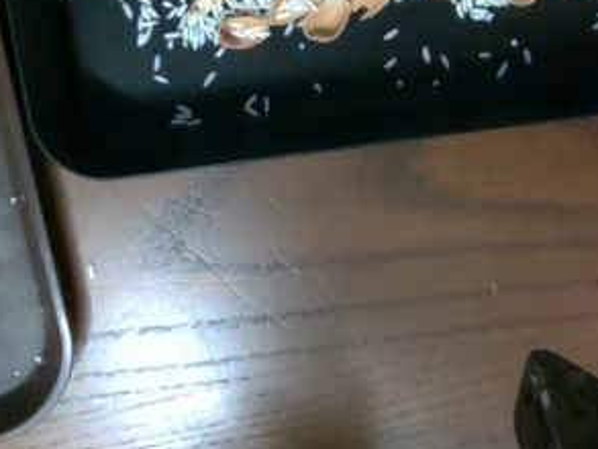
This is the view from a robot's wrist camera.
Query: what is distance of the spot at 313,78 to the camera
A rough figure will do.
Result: 257 mm
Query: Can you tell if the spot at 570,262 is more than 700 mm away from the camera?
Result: No
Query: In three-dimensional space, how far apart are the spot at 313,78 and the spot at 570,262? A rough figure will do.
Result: 131 mm
